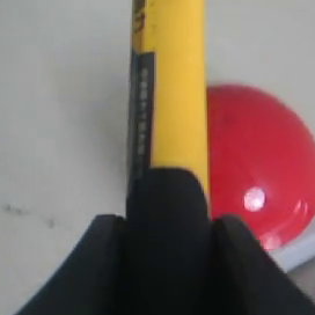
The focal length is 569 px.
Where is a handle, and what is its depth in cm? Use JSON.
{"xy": [169, 16], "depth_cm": 11.3}
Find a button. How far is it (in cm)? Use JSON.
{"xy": [268, 162], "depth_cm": 25.2}
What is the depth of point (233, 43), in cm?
38.8
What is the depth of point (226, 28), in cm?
39.7
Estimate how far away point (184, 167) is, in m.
0.10
